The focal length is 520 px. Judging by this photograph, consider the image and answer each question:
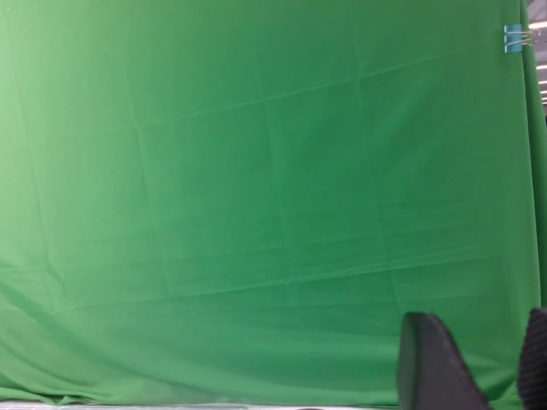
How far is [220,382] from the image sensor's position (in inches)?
29.41

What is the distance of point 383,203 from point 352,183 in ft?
0.149

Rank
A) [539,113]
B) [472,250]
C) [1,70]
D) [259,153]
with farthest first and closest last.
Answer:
[1,70], [259,153], [472,250], [539,113]

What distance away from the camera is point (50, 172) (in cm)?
77.5

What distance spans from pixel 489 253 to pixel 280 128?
298 millimetres

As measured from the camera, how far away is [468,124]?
0.581 metres

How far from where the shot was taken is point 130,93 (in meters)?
0.718

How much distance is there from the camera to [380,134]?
2.034 ft

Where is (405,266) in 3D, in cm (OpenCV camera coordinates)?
(16.5, 7.8, 64.2)

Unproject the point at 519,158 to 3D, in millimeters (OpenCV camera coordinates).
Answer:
(274, -52, 569)

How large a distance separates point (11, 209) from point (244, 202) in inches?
14.75

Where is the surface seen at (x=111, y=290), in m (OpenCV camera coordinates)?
(-0.241, 0.128, 0.780)

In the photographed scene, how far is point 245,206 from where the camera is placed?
27.50 inches

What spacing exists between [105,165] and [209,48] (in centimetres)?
22.8

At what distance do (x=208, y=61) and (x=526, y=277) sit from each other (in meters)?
0.471

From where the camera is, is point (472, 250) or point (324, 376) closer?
point (472, 250)

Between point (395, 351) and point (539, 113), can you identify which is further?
point (395, 351)

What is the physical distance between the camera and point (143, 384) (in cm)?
78.7

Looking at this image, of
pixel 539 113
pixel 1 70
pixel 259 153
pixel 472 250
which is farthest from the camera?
pixel 1 70

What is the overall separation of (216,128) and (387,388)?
41.4cm

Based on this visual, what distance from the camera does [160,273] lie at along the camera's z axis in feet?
2.469

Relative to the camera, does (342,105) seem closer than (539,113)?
No

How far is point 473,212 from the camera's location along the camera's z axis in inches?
23.63
